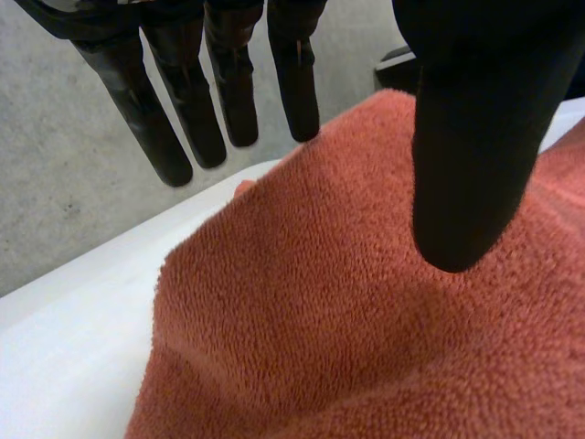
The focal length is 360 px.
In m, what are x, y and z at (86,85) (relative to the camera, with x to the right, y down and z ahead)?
(-0.347, -0.230, 0.596)

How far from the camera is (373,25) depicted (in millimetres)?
1633

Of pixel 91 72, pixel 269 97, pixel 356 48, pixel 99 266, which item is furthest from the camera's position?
pixel 356 48

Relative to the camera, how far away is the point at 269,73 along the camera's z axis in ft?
3.260

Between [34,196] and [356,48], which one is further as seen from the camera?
[356,48]

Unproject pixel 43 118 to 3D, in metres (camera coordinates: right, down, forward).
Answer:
(-0.381, -0.159, 0.542)

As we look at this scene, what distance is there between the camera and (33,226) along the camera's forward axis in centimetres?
52.4

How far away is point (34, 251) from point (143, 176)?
0.719 feet

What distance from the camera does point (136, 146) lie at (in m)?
0.663

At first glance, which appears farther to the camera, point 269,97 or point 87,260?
point 269,97

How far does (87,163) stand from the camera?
591mm

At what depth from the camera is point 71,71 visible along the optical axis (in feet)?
1.899

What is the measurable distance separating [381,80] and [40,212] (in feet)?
4.977

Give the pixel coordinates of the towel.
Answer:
[347,347]

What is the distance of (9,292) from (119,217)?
193 mm

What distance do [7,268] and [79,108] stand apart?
0.271 metres

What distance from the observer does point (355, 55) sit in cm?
146.2

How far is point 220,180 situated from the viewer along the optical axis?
828mm
